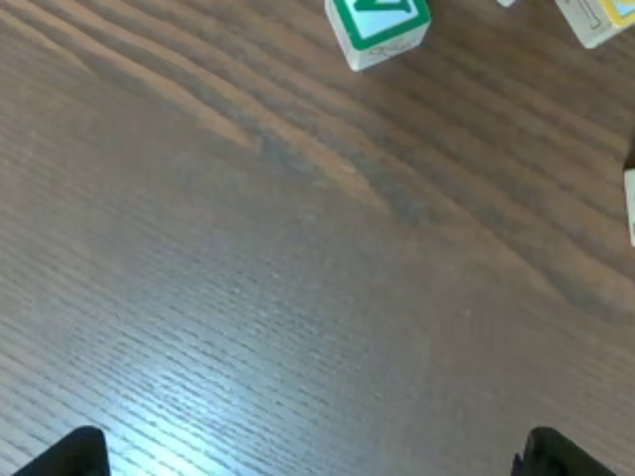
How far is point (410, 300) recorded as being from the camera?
0.905 ft

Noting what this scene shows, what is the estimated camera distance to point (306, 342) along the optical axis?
0.277m

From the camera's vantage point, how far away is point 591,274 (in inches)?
10.82

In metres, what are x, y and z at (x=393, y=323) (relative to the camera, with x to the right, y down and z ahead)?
(0.030, 0.034, 0.276)

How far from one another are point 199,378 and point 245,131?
0.102 m

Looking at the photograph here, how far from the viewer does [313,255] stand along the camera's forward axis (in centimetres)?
27.7

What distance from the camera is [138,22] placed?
278mm

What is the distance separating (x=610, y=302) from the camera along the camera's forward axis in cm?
27.5

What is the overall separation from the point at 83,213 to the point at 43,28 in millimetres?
79

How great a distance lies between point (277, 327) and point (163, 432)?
6.3 centimetres

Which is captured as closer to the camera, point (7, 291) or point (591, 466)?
point (591, 466)

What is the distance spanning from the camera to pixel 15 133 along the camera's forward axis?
27.9 centimetres

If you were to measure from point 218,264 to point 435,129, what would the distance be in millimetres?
103

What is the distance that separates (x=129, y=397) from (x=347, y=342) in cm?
9.1

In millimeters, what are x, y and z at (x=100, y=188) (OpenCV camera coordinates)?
(-89, -20, 278)

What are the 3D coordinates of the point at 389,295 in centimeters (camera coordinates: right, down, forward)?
(2.9, 2.3, 27.6)

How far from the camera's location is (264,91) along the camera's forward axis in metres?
0.277

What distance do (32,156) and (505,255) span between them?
196 mm

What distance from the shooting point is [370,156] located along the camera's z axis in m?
0.276

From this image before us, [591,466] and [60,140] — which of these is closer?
[591,466]
